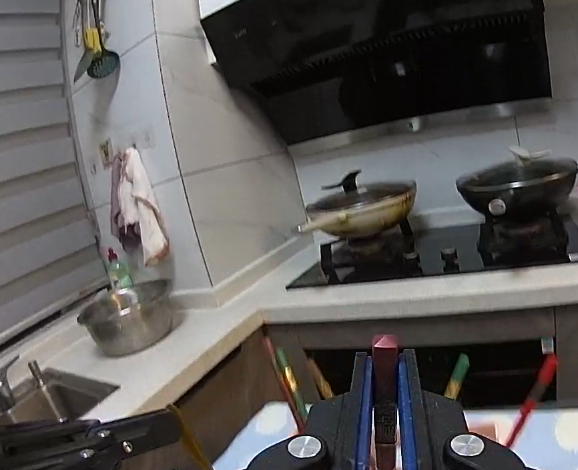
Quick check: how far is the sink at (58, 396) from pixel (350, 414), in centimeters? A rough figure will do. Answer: That's roughly 108 cm.
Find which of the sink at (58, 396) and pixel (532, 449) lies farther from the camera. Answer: The sink at (58, 396) is farther.
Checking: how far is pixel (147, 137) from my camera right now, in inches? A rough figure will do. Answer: Depth: 42 in.
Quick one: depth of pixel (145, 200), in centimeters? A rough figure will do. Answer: I'd say 108 cm.
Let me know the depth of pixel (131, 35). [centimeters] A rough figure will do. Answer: Estimated at 102 cm.
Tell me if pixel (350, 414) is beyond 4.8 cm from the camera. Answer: Yep.
